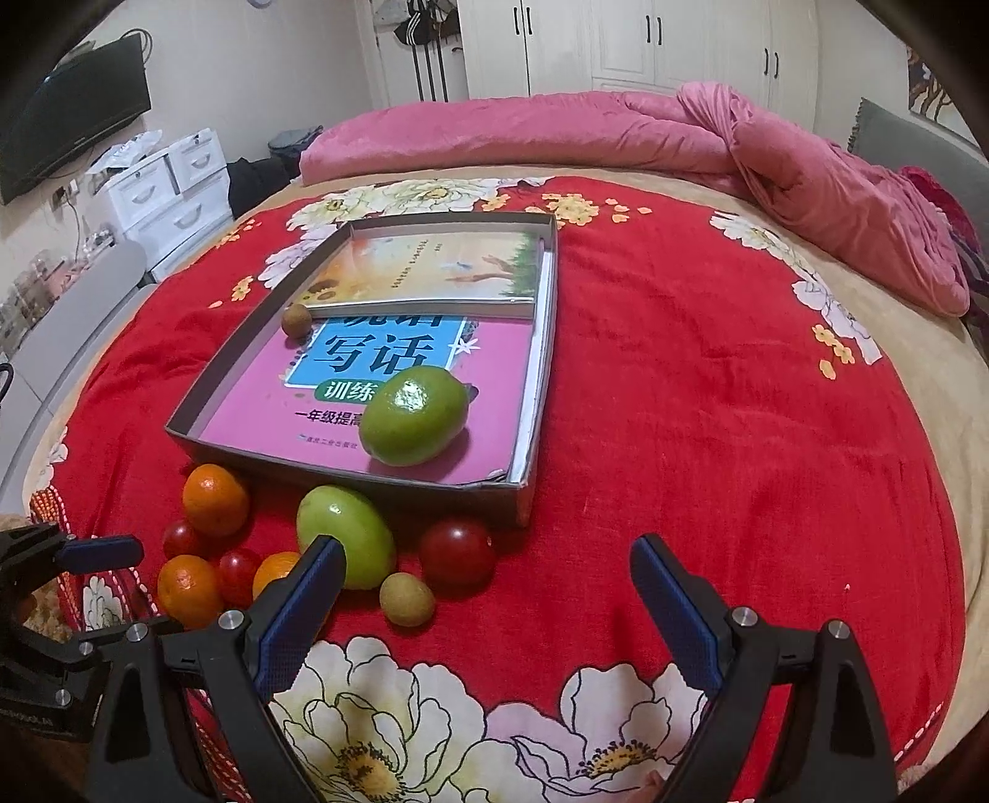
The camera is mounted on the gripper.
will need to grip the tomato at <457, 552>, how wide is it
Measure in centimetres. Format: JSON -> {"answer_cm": 3.2}
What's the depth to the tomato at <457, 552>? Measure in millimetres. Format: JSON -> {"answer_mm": 145}
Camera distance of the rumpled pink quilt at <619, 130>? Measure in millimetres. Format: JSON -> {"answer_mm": 495}
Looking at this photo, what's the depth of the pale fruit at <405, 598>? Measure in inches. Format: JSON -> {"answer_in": 5.4}
